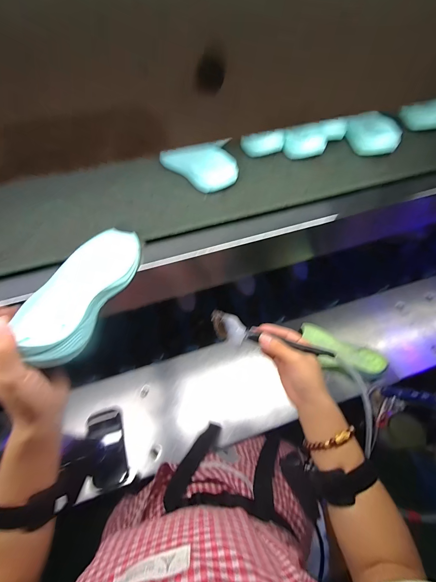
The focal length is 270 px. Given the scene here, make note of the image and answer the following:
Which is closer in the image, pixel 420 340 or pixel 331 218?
pixel 331 218

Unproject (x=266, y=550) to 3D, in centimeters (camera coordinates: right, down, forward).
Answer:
(4.3, 23.2, 25.1)

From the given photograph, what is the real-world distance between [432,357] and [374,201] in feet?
1.840

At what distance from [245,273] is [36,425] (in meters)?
0.690

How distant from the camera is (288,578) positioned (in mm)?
218

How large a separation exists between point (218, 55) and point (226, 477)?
0.521 metres

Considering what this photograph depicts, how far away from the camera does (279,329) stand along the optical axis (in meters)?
0.392

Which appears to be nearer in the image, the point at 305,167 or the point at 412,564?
the point at 412,564

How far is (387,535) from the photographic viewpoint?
0.991ft

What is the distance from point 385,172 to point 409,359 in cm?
53.0

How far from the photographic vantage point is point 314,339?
0.736 meters

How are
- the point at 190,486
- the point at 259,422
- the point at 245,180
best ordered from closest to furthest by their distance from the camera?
the point at 190,486 < the point at 245,180 < the point at 259,422

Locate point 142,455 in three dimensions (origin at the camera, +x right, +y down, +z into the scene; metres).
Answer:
(-0.180, 0.387, 0.647)

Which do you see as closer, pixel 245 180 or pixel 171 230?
pixel 171 230

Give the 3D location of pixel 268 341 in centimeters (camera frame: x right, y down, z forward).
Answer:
(6.7, 6.8, 37.0)

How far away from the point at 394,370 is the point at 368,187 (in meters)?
0.504

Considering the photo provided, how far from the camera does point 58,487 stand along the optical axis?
30.8 centimetres

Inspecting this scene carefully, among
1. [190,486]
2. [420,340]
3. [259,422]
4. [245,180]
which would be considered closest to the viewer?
[190,486]

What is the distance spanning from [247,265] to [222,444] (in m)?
0.497

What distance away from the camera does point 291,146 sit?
52.6cm

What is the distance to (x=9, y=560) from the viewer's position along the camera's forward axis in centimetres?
27.7

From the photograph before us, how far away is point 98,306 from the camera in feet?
1.030

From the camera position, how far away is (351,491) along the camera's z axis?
318mm
